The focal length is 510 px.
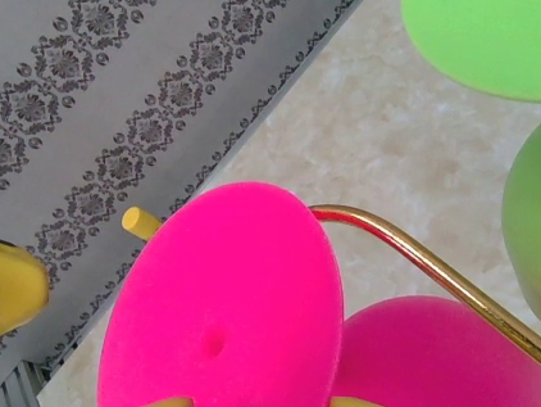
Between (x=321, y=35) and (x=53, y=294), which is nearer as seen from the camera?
(x=53, y=294)

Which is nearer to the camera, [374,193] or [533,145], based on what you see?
[533,145]

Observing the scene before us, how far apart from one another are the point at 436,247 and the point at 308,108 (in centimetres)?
24.1

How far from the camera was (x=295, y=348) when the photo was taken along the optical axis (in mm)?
95

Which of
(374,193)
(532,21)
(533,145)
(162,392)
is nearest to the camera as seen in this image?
(532,21)

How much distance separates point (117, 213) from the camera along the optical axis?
0.665 metres

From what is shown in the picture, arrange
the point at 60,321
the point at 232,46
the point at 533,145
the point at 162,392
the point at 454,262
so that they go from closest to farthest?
the point at 162,392
the point at 533,145
the point at 454,262
the point at 232,46
the point at 60,321

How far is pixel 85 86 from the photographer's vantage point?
56.1 centimetres

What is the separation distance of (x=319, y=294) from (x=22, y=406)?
2.275 feet

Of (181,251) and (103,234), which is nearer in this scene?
(181,251)

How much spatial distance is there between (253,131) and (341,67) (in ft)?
0.504

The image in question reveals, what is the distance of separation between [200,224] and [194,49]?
20.90 inches

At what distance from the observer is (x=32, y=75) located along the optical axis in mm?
524

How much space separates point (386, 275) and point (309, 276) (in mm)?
377

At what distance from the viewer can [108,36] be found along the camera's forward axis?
55.1 centimetres

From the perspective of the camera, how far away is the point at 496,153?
45.4 cm

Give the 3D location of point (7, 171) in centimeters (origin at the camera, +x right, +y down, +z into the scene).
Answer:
(-29.4, -3.6, 55.5)

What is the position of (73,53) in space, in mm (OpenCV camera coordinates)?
(-209, -159, 538)

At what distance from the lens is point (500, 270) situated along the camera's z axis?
407 mm

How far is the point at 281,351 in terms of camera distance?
0.318 ft

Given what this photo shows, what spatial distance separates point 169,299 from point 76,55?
19.25 inches

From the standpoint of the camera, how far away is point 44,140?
564 mm

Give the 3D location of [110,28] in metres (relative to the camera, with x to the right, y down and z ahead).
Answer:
(-0.173, -0.188, 0.549)
